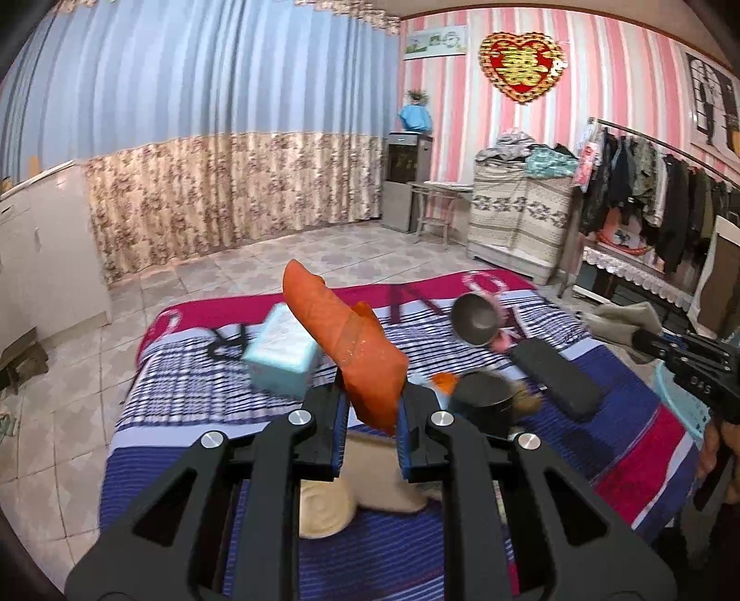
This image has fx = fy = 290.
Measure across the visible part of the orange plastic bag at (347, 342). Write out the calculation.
True size: about 2.3 cm
Edge pixels: (328, 355), (379, 323)
Size in pixels = sqrt((379 - 328)^2 + (355 - 323)^2) = 60 px
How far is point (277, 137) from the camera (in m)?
2.023
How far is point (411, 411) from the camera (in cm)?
8.2
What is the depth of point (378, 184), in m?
2.917
